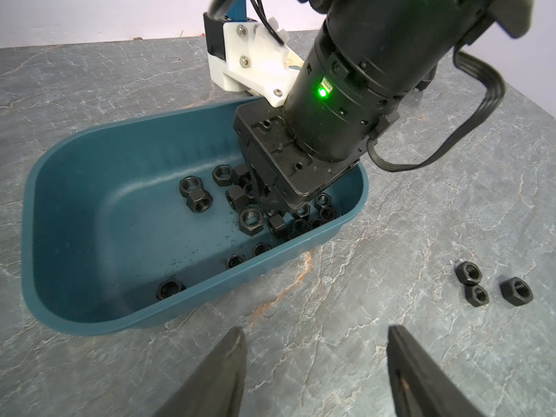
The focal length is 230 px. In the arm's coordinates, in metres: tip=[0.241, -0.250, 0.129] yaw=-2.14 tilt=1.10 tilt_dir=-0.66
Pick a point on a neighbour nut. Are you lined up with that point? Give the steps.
Neighbour nut: at (238, 200)
Spot straight below the gripper: (289, 361)
Error right in the picture ≈ -0.060 m
Error up in the picture ≈ 0.124 m
Picture right, in the arm's axes = (cos(yaw), sin(yaw)) = (cos(-2.14), sin(-2.14)) = (-0.539, -0.842)
Picture up, in the arm's axes = (-sin(yaw), cos(yaw)) = (0.842, -0.539)
Move = error right * picture right + error up * picture up = -0.060 * (-0.539, -0.842) + 0.124 * (0.842, -0.539) = (0.137, -0.016) m
Goal = tip + move = (0.241, -0.250) + (0.137, -0.016) = (0.378, -0.266) m
Distance to move = sqrt(0.137^2 + (-0.016)^2) = 0.138 m
Lined up (within 0.02 m)? 0.138 >= 0.02, so no
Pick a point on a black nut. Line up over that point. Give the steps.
Black nut: at (252, 218)
Spot straight below the gripper: (289, 361)
Error right in the picture ≈ -0.046 m
Error up in the picture ≈ 0.117 m
Picture right, in the arm's axes = (cos(yaw), sin(yaw)) = (cos(-2.14), sin(-2.14)) = (-0.539, -0.842)
Picture up, in the arm's axes = (-sin(yaw), cos(yaw)) = (0.842, -0.539)
Move = error right * picture right + error up * picture up = -0.046 * (-0.539, -0.842) + 0.117 * (0.842, -0.539) = (0.123, -0.024) m
Goal = tip + move = (0.241, -0.250) + (0.123, -0.024) = (0.364, -0.274) m
Distance to move = sqrt(0.123^2 + (-0.024)^2) = 0.125 m
Already lined up (within 0.02 m)? 0.125 >= 0.02, so no
